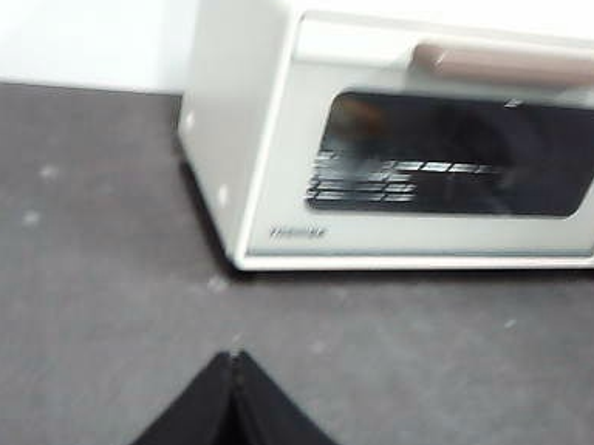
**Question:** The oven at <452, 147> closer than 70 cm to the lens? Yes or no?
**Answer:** yes

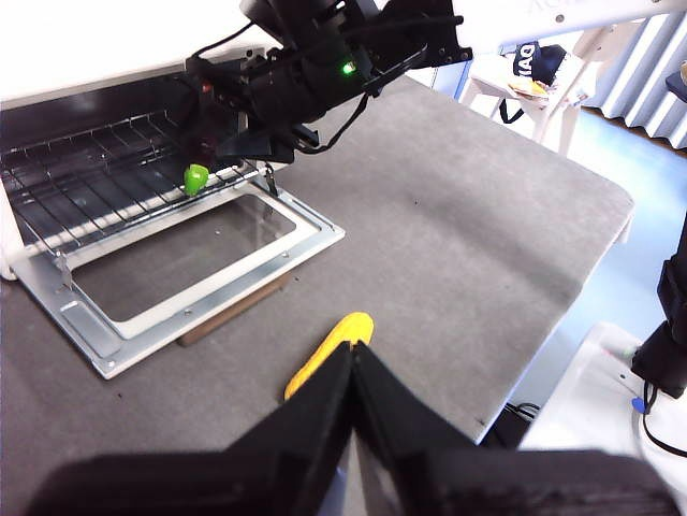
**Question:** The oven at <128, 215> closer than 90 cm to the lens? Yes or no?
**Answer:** yes

